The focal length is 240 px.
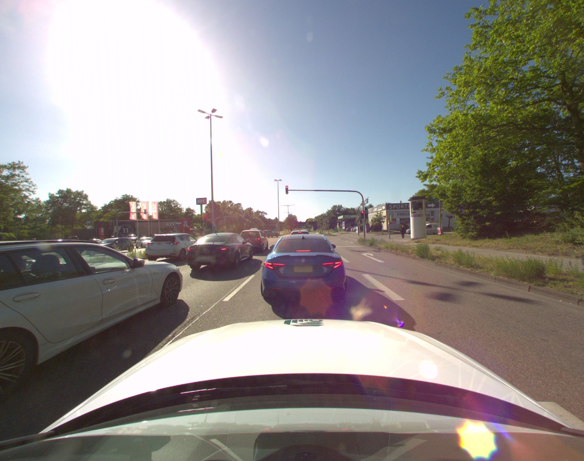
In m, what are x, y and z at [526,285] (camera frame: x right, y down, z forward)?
(5.74, 1.33, 5.63)

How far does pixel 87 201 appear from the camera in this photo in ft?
264

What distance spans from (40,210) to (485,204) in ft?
118

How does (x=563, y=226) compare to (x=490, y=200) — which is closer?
(x=563, y=226)

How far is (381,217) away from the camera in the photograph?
5303 cm

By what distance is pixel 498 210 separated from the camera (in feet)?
41.9

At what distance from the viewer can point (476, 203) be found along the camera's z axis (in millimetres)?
13771

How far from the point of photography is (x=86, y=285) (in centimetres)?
312

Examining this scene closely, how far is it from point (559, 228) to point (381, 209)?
48697 mm

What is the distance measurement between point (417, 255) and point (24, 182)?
108ft

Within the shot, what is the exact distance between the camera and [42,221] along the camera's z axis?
255 feet

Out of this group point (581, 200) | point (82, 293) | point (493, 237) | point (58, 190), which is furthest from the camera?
point (58, 190)

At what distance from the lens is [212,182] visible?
86.5ft

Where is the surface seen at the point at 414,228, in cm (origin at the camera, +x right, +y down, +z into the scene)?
(1157, -23, 2199)

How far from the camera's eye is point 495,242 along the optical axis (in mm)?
12681

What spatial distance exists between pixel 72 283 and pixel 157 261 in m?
1.85

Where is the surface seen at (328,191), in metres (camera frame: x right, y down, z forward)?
(3.93, -4.05, 24.85)

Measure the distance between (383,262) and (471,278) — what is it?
3752 millimetres

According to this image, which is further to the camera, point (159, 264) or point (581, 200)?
point (581, 200)

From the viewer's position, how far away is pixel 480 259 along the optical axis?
8672mm

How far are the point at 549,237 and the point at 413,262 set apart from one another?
21.1 ft

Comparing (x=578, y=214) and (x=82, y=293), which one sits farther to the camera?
(x=578, y=214)

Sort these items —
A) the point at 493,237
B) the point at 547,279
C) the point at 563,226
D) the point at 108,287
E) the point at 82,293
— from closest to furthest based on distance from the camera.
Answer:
the point at 82,293 < the point at 108,287 < the point at 547,279 < the point at 563,226 < the point at 493,237
